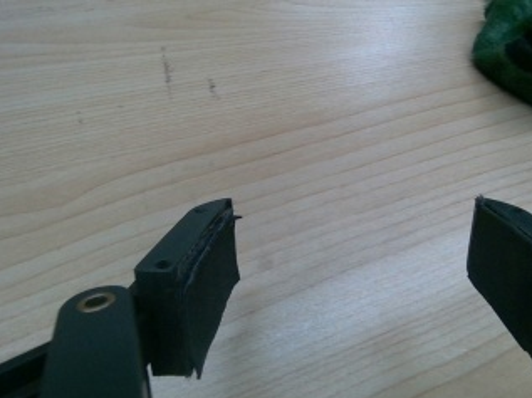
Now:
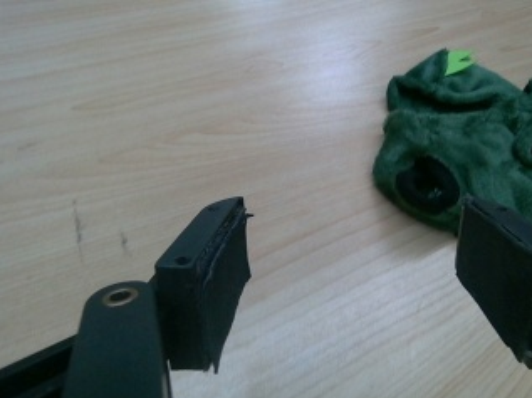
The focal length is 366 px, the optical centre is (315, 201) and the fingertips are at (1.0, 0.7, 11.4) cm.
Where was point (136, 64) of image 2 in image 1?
out of view
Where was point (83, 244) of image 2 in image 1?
[171, 84]
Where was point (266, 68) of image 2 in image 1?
out of view
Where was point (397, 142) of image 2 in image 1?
[503, 19]
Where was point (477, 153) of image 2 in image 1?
out of view
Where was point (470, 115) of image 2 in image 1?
out of view
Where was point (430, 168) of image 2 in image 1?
out of view
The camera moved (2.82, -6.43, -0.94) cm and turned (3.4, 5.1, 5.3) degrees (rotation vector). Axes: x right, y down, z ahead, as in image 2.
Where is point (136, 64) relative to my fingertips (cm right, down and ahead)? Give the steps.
Same point in image 1: out of view, so can't triangulate
Depth by eye: about 28.1 cm
Right of the camera: about -13.9 cm
Down from the camera: about -10.6 cm
Offset = (right, down, depth) - fingertips = (-13.9, -10.6, 28.1) - (1.0, 0.7, 11.4) = (-14.9, -11.3, 16.7) cm
Between the fingers? no
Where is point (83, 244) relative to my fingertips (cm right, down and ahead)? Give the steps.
Same point in image 1: (171, 84)
Lens distortion: small
Corrected for the turn = (171, 84) rotated by (-3.4, -5.1, -5.3) degrees = (125, 119)
Disparity in y = 119 - 244 = -125 px
Pixels from centre = 119 - 201 = -82 px
Depth = (focal length * move down - pixels from centre * move ahead) / disparity = (366 * (-6.43) - (-82) * (-0.94)) / (-125) = (-2353.38 - 77.08) / (-125) = -2430.46 / (-125) = 19.4 cm
Right of the camera: about -12.5 cm
Down from the camera: about 2.3 cm
Offset = (right, down, depth) - fingertips = (-12.5, 2.3, 19.4) - (1.0, 0.7, 11.4) = (-13.5, 1.6, 8.0) cm
Between the fingers? no
